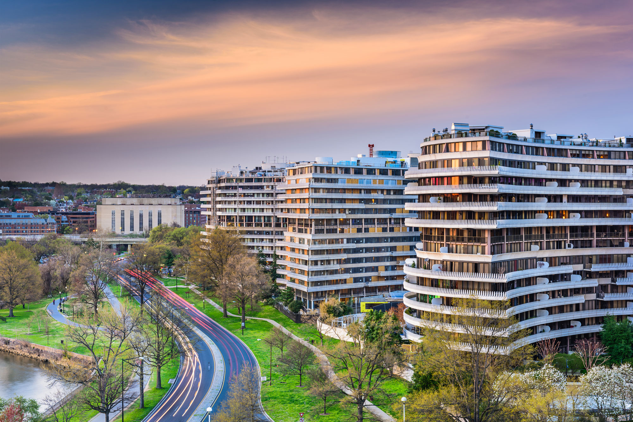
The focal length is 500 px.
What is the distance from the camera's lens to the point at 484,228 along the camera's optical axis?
7794 centimetres

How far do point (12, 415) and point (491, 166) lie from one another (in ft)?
241

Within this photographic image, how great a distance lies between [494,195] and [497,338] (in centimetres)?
2211

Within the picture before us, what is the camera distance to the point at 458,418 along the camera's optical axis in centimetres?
5766

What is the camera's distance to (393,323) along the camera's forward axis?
3078 inches

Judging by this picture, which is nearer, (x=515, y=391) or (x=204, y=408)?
(x=515, y=391)

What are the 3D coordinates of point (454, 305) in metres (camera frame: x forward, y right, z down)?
(78.69, 21.60, 14.66)

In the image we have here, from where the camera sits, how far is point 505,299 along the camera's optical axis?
7675cm

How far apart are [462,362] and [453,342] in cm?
785

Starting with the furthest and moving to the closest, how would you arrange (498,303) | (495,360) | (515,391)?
(498,303) → (495,360) → (515,391)

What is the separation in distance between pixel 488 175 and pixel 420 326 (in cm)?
2583

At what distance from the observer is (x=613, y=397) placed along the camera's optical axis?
58.4 m

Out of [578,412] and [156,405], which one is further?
[156,405]

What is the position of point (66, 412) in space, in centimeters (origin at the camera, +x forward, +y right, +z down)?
(7512, -3716, 2993)

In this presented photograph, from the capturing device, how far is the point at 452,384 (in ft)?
194

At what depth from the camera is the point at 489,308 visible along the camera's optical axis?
73.6 meters

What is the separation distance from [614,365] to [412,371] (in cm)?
2759

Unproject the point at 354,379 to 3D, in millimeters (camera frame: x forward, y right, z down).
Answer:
(70125, 5301, 23404)

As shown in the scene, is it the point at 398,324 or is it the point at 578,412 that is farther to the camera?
the point at 398,324

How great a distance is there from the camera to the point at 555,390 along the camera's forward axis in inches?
2207

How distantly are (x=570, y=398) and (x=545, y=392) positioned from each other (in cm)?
877

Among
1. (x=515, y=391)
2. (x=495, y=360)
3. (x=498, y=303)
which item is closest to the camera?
(x=515, y=391)

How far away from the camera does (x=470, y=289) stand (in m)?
78.6
